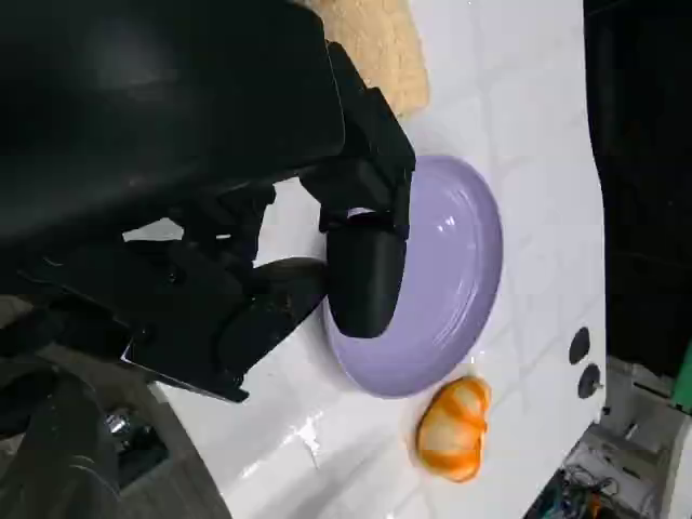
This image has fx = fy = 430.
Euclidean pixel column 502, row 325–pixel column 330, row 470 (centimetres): 24
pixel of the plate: column 454, row 271
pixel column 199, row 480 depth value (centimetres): 94
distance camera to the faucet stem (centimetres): No faucet stem in view.
